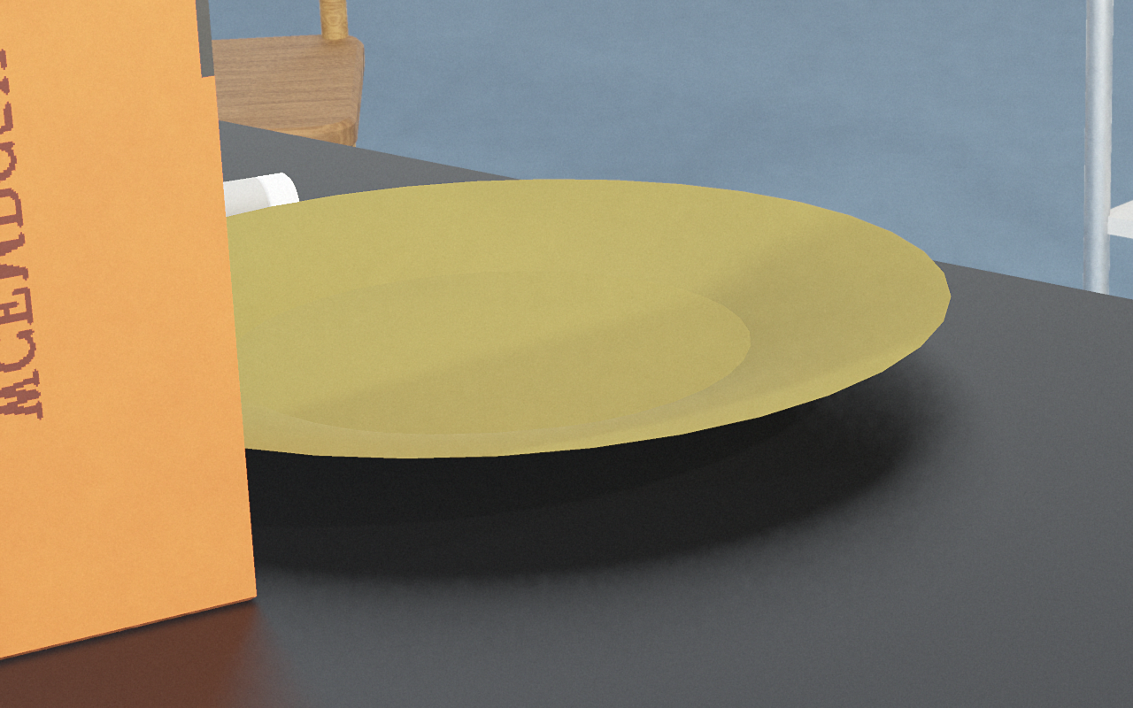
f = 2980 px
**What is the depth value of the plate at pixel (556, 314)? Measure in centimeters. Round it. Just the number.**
71

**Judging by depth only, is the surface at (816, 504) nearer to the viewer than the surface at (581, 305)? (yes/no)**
yes

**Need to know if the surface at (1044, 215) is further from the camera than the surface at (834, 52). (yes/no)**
no

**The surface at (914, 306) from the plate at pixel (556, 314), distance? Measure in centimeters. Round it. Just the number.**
9

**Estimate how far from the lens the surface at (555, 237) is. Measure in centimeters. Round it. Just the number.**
75

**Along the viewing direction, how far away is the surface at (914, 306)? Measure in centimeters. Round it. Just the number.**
67

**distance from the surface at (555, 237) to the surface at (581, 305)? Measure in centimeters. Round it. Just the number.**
4

